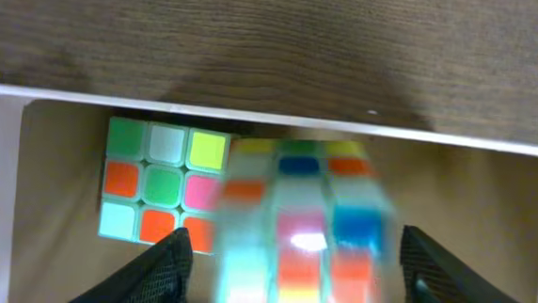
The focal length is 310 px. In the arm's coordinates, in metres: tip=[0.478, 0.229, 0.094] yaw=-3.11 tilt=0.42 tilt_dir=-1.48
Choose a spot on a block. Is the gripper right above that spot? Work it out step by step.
Block: at (126, 129)
Spot straight below the gripper: (288, 234)
Error right in the image ≈ -0.075 m
Error up in the image ≈ 0.036 m
Image right, in the arm's axes = (cos(yaw), sin(yaw)) = (cos(-3.11), sin(-3.11)) = (-1.000, -0.032)
Image up, in the arm's axes = (-sin(yaw), cos(yaw)) = (0.032, -1.000)
Move = error right * image right + error up * image up = -0.075 * (-1.000, -0.032) + 0.036 * (0.032, -1.000) = (0.076, -0.034) m
Target = tip + move = (0.478, 0.229) + (0.076, -0.034) = (0.554, 0.195) m
Distance to move = sqrt(0.076^2 + (-0.034)^2) = 0.083 m
Lined up (within 0.02 m)? 0.083 >= 0.02, so no
